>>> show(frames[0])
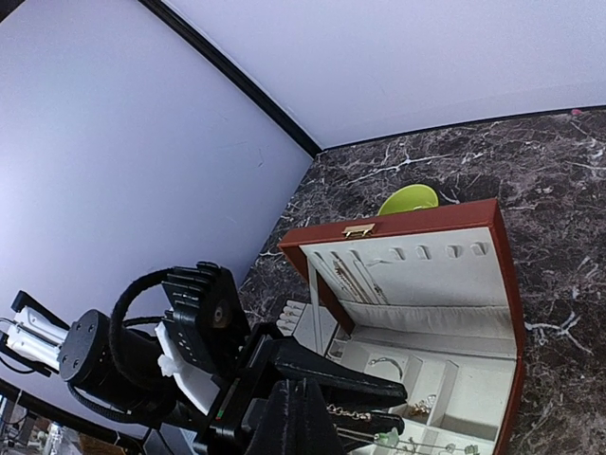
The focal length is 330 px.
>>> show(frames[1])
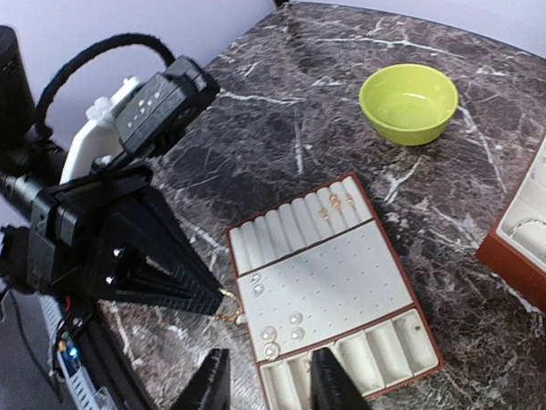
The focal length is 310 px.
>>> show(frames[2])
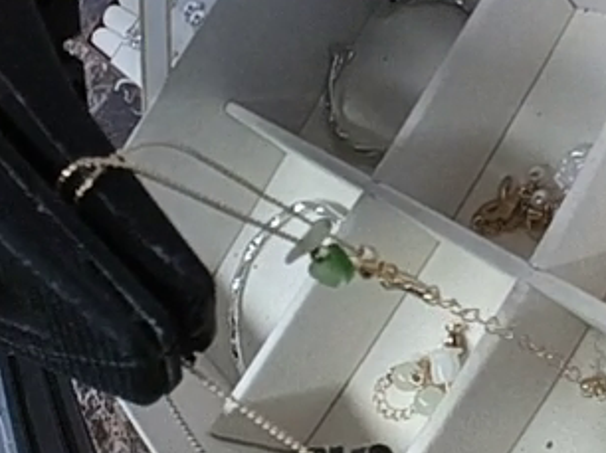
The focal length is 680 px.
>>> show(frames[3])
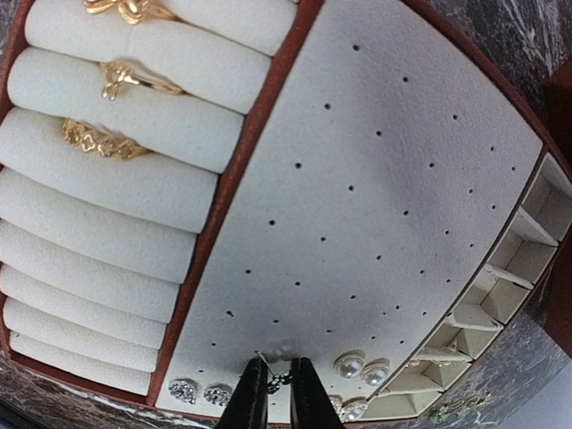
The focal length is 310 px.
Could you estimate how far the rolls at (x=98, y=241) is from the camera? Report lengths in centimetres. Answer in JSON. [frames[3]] {"answer_cm": 6.4}
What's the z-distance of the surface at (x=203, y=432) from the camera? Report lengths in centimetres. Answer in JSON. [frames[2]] {"answer_cm": 17.4}
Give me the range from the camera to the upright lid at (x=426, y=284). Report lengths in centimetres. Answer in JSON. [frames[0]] {"answer_cm": 29.2}
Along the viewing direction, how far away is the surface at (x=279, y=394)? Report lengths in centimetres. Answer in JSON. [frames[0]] {"answer_cm": 8.2}
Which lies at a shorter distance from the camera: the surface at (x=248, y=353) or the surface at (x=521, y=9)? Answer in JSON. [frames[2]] {"answer": "surface at (x=521, y=9)"}
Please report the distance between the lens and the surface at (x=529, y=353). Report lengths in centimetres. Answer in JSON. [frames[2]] {"answer_cm": 14.2}
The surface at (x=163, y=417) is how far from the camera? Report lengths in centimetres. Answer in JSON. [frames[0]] {"answer_cm": 19.7}
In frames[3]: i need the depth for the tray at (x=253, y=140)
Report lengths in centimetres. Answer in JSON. {"answer_cm": 6.2}
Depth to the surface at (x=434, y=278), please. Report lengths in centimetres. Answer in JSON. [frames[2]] {"answer_cm": 18.9}
